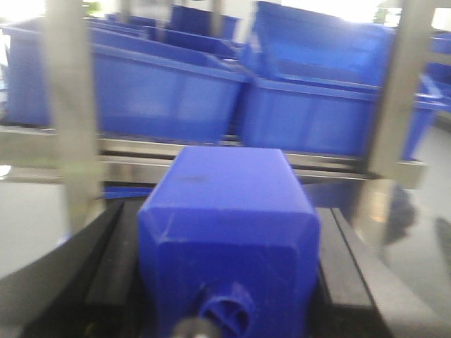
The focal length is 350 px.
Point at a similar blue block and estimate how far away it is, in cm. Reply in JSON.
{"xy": [229, 224], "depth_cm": 7.6}
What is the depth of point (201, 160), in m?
0.115
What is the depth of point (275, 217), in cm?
7.6
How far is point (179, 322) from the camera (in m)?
0.082
